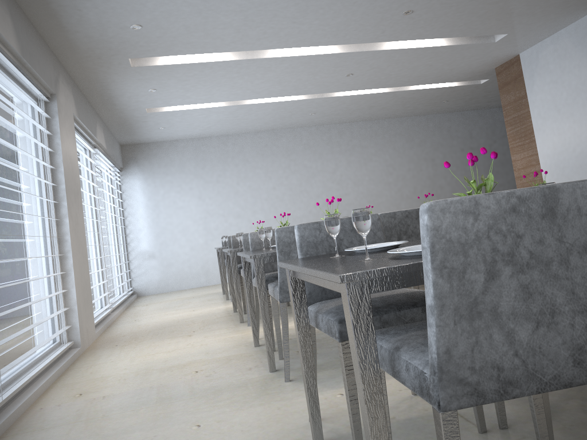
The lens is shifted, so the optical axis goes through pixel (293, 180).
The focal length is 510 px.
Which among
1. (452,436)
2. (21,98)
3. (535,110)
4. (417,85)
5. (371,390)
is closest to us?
(452,436)

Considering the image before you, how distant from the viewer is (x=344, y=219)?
6.83ft

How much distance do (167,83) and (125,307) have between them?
308cm

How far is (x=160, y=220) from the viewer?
330 inches

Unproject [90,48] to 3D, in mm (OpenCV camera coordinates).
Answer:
(-1737, -1122, 4333)

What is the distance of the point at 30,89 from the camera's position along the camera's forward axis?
151 inches

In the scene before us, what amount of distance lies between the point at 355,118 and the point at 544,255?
8.09m

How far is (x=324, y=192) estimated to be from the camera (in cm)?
900

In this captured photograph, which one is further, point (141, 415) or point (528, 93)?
point (528, 93)

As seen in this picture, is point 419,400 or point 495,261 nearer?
point 495,261

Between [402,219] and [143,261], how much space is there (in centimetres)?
639

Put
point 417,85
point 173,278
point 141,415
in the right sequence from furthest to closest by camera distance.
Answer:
point 173,278 > point 417,85 > point 141,415

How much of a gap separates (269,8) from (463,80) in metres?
4.18

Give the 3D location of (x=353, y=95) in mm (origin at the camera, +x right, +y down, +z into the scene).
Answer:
(870, -1212, 7294)

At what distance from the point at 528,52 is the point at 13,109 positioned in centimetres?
560

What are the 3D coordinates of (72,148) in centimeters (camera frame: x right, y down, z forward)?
(-200, -29, 460)

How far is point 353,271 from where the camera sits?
1112 mm

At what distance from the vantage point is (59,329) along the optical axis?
3.94 meters

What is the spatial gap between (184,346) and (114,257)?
4.11 m

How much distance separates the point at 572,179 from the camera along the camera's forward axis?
18.8ft

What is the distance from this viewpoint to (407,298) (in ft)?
5.61

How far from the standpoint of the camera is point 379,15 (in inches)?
177

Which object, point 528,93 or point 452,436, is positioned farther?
point 528,93
